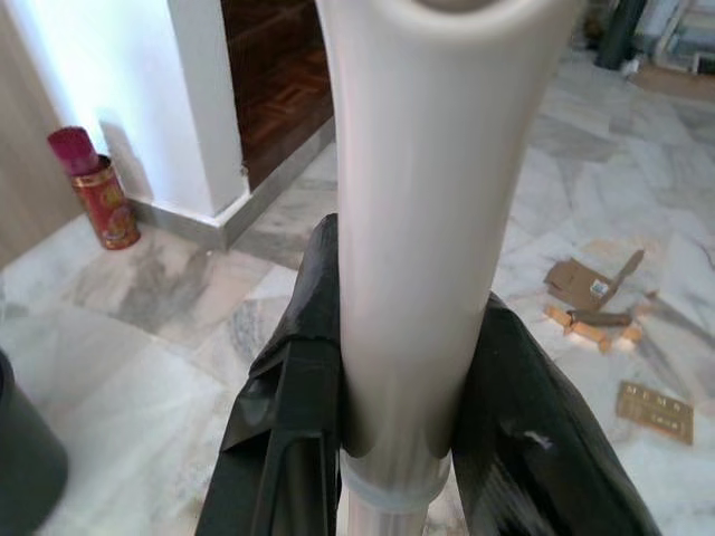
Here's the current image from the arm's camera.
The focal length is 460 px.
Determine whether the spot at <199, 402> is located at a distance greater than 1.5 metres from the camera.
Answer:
No
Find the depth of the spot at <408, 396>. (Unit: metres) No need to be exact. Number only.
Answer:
0.07
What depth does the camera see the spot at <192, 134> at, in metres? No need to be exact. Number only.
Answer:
0.98
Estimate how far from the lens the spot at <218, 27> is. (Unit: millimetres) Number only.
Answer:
937
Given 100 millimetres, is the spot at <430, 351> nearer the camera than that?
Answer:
Yes
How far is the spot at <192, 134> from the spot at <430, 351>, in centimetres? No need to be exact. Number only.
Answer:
105
